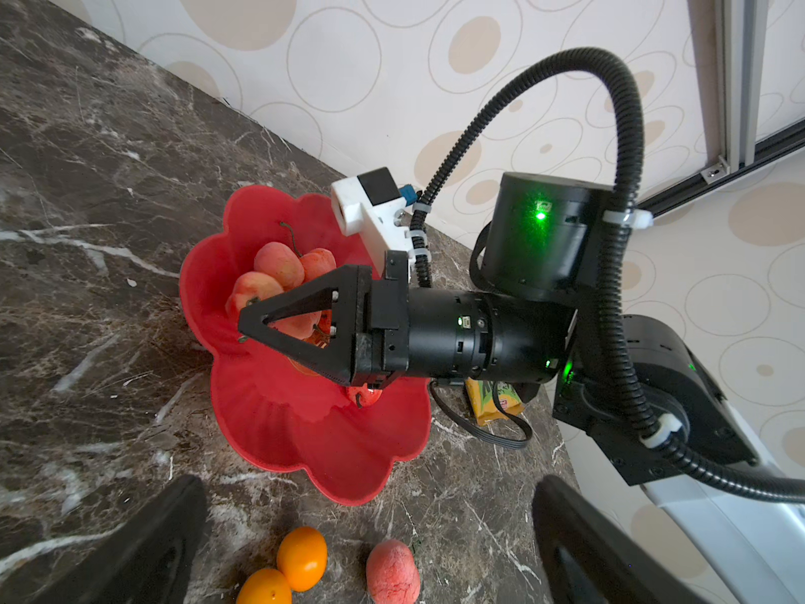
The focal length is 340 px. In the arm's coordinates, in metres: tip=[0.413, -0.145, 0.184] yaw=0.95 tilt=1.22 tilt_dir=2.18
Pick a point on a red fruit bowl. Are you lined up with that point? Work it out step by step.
Red fruit bowl: at (290, 422)
Going straight down, the gripper lands at: (167, 528)
Error right in the image ≈ 0.064 m
Error up in the image ≈ 0.068 m
Image right, in the arm's axes = (cos(yaw), sin(yaw)) = (cos(0.95), sin(0.95)) = (0.582, 0.813)
Image up, in the arm's axes = (-sin(yaw), cos(yaw)) = (-0.813, 0.582)
Move = error right * image right + error up * image up = 0.064 * (0.582, 0.813) + 0.068 * (-0.813, 0.582) = (-0.018, 0.092) m
New position = tip + move = (0.413, -0.145) + (-0.018, 0.092) = (0.395, -0.053) m
Distance to move = sqrt((-0.018)^2 + 0.092^2) = 0.094 m
Lined up (within 0.02 m)? 0.094 >= 0.02, so no
